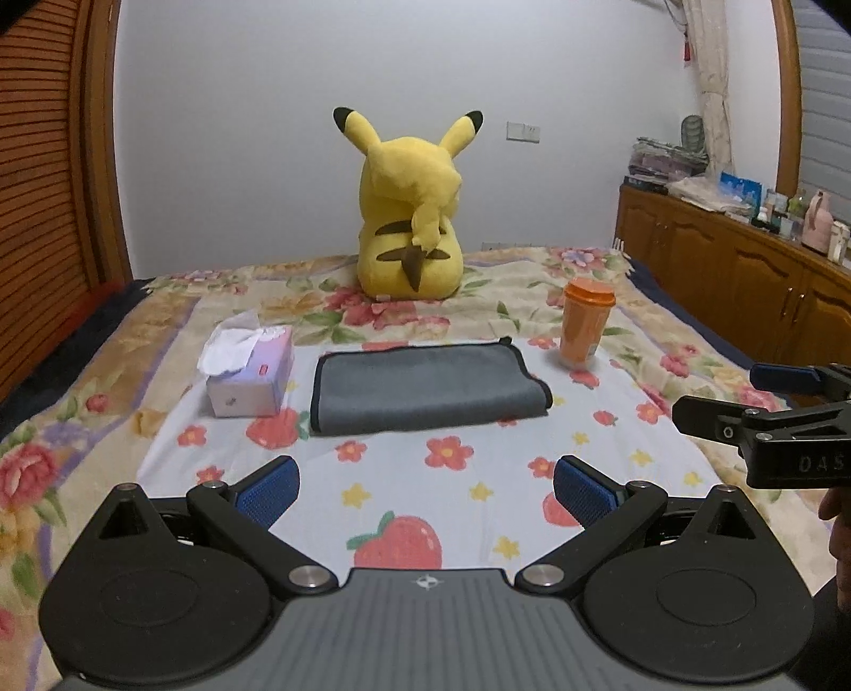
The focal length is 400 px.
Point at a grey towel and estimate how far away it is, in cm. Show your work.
Location: (426, 386)
Opposite edges: (312, 397), (535, 377)
Size in pixels = √((535 − 312)² + (397 − 377)²) = 224 px
Physical size ≈ 29.6 cm
Depth = focal length × physical size / size in pixels = 400 × 29.6 / 224 = 52.9 cm
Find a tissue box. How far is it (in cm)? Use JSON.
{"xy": [250, 372], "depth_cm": 44.7}
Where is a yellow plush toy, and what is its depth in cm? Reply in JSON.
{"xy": [410, 213], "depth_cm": 76.3}
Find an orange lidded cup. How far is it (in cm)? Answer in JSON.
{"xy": [585, 330], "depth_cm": 55.3}
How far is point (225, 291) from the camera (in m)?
0.861
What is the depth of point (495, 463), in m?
0.416
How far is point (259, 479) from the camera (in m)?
0.111
